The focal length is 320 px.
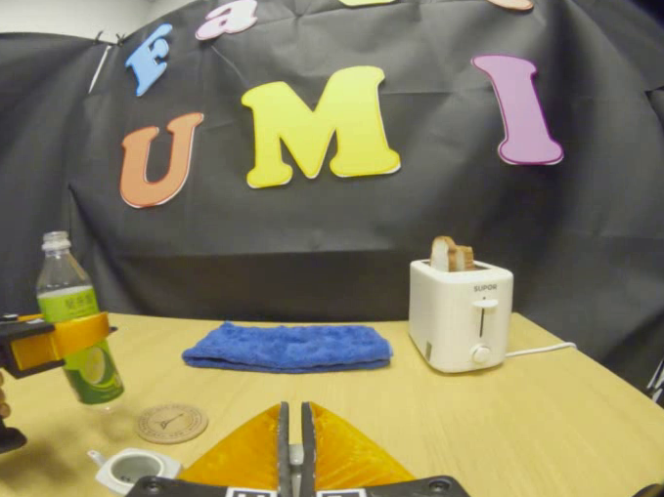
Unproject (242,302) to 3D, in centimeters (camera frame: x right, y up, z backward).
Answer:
(-21.2, -14.4, -71.1)

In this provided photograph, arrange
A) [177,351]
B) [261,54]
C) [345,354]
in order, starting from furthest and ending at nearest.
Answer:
[261,54] > [177,351] > [345,354]

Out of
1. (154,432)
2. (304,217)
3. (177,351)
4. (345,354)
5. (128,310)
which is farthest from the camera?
(128,310)

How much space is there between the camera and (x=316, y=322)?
680 millimetres

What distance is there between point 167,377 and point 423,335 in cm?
41.1

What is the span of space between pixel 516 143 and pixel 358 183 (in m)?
0.354

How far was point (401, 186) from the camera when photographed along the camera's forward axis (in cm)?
61.6

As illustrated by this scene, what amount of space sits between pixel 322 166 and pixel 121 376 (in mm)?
613

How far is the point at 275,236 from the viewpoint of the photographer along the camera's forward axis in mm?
681

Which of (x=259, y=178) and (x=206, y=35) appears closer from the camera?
(x=259, y=178)

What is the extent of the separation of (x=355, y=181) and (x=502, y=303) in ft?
1.334

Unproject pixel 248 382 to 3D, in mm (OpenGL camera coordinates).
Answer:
(-117, -220, -406)

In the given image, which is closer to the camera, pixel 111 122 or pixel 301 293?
pixel 301 293

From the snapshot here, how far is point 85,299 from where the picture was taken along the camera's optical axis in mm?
212

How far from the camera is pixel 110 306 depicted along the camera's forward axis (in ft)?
2.690

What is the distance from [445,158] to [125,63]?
4.300 feet

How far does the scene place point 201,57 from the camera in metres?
0.785

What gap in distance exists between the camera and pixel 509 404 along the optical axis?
27.9 centimetres

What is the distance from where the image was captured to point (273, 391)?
381 mm

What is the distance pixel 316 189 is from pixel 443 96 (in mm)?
379

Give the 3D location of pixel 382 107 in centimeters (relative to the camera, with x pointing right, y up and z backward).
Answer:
(12.0, 35.5, -63.1)

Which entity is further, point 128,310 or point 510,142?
point 128,310

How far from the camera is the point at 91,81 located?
88.6cm
